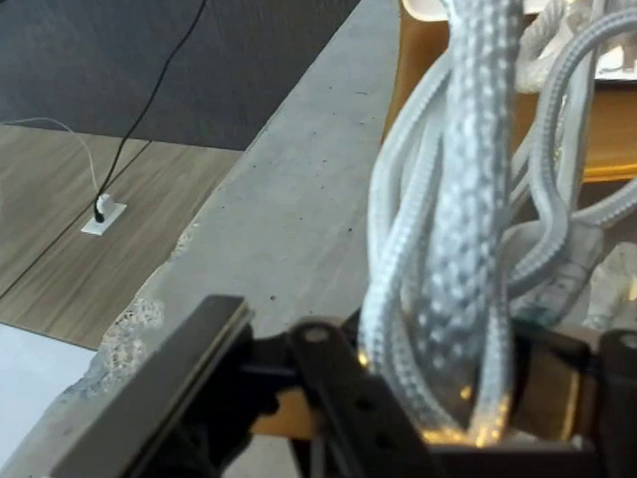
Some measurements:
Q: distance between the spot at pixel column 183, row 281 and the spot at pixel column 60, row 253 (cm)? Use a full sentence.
The segment joining the spot at pixel column 183, row 281 and the spot at pixel column 60, row 253 has a length of 129 cm.
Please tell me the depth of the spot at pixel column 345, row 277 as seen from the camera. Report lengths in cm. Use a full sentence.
The camera sees the spot at pixel column 345, row 277 at a depth of 81 cm.
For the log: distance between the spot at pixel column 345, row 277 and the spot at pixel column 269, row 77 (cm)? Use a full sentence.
The distance separating the spot at pixel column 345, row 277 and the spot at pixel column 269, row 77 is roughly 122 cm.
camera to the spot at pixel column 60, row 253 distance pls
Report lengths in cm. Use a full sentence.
The camera is separated from the spot at pixel column 60, row 253 by 198 cm.
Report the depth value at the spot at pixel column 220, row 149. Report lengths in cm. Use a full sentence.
From the lens, the spot at pixel column 220, row 149 is about 215 cm away.
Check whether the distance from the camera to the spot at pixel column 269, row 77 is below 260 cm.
Yes.
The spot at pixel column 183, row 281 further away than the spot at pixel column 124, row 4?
No.
